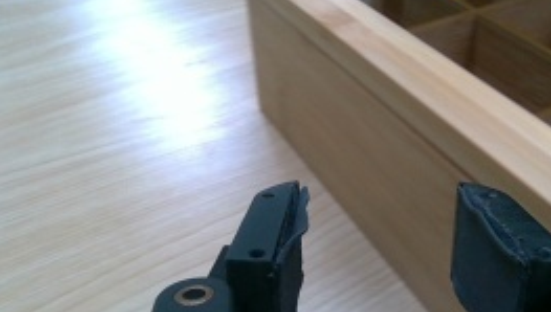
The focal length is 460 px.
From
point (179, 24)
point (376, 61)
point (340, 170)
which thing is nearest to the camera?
point (376, 61)

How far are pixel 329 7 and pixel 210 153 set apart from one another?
0.344 ft

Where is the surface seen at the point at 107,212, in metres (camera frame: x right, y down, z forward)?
(-0.080, 0.028, 0.230)

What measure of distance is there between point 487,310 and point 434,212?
7.8cm

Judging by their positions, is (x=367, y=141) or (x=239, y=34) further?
(x=239, y=34)

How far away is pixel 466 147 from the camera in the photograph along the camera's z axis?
0.129 metres

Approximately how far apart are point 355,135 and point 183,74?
16.9cm

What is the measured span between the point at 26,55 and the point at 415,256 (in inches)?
12.21

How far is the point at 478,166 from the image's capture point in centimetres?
12.6

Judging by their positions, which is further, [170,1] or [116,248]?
[170,1]

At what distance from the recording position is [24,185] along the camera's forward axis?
25.0 centimetres

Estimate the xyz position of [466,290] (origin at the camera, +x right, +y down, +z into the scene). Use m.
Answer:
(0.038, 0.027, 0.085)

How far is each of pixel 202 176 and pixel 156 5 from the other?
21.8 centimetres

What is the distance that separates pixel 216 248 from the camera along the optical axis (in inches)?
8.20

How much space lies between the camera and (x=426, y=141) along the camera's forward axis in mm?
144

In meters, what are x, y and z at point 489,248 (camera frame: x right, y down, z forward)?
(0.038, 0.016, 0.076)

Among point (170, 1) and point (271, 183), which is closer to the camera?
point (271, 183)

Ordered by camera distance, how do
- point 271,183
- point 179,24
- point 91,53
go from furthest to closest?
1. point 179,24
2. point 91,53
3. point 271,183

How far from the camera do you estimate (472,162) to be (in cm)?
12.8

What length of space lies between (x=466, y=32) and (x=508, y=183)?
0.113 meters

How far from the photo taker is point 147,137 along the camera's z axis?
272 millimetres

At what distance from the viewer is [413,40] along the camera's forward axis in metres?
0.169

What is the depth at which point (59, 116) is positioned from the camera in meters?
0.293
